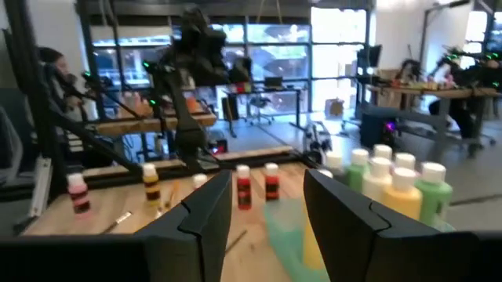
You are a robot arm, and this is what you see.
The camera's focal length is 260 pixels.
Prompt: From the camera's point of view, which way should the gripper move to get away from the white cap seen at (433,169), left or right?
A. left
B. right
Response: A

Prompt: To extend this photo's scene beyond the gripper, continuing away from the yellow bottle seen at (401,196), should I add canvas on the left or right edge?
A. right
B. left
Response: B

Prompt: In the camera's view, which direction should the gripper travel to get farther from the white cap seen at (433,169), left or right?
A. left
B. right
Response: A

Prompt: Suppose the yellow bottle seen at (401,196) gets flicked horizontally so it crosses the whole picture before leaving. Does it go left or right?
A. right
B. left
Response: B

